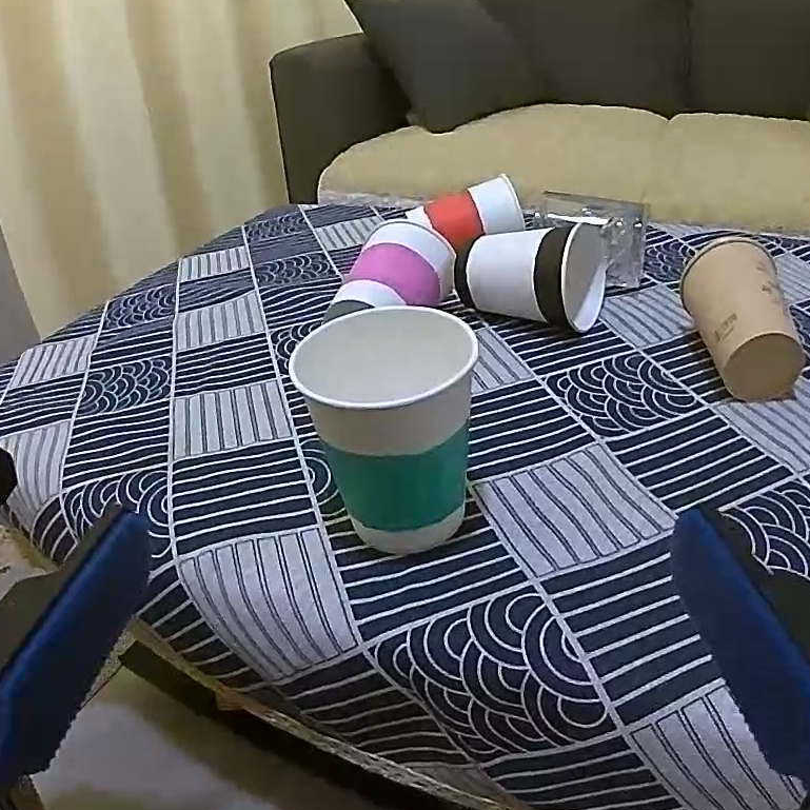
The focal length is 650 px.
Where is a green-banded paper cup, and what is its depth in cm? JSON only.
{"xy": [380, 379], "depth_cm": 25.5}
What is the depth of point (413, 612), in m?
0.243
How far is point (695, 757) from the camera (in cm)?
17.7
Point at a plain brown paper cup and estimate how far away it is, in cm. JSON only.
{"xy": [731, 294], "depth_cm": 34.3}
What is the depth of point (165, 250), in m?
1.212
